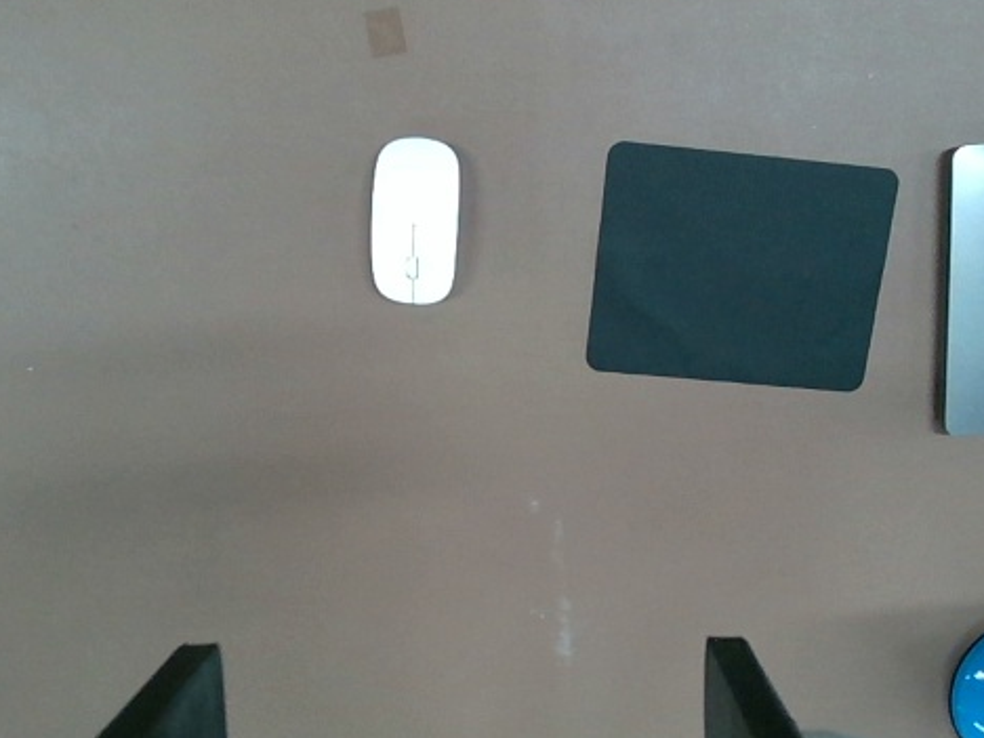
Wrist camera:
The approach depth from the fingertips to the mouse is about 405 mm.
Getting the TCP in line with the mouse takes 60 mm to the left and 144 mm up.
